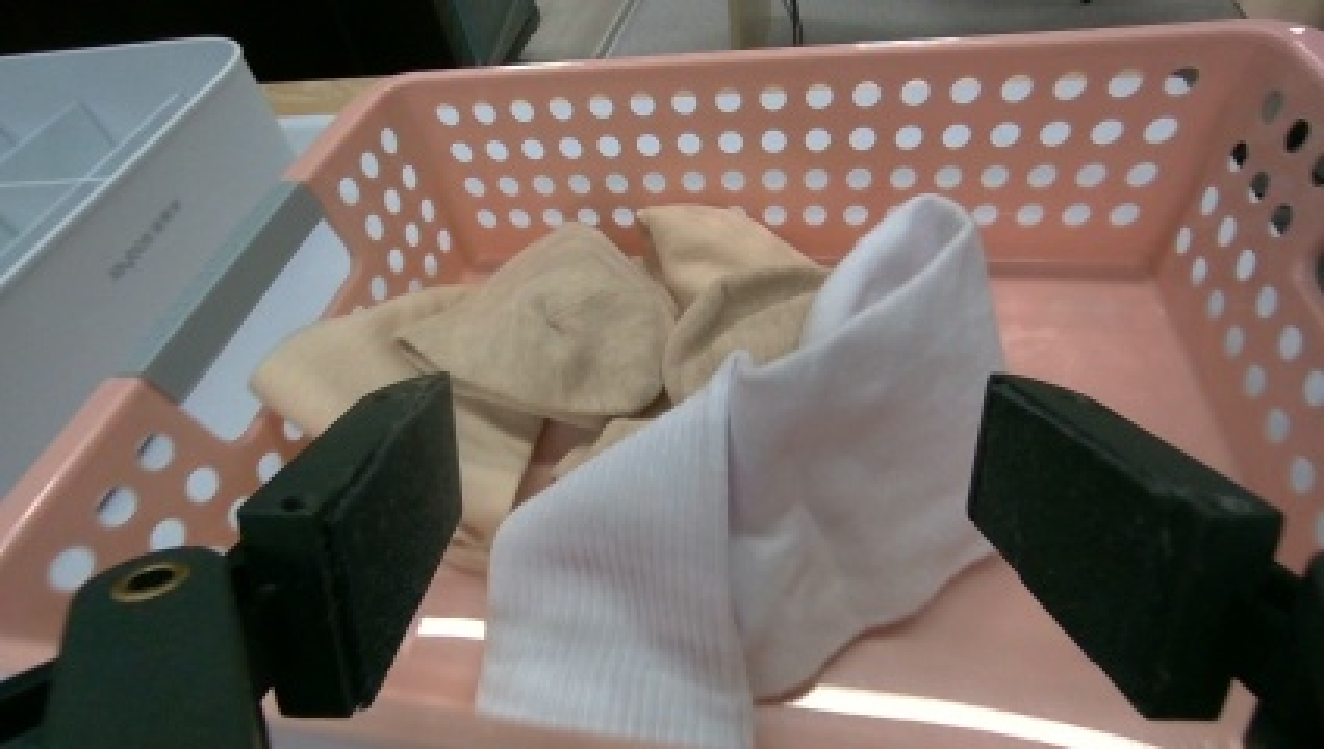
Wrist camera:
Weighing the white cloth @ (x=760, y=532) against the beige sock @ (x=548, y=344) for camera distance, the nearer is the white cloth.
